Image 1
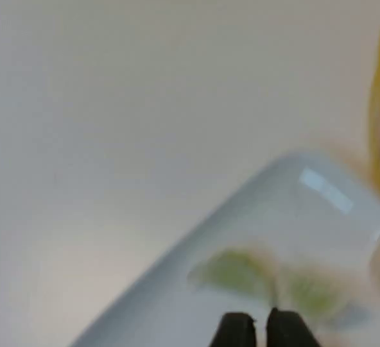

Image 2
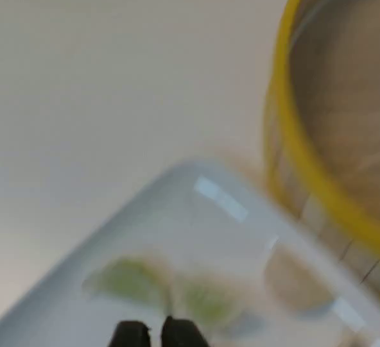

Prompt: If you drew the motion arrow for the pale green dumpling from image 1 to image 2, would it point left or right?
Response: Left

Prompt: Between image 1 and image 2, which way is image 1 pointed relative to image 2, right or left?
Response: Left

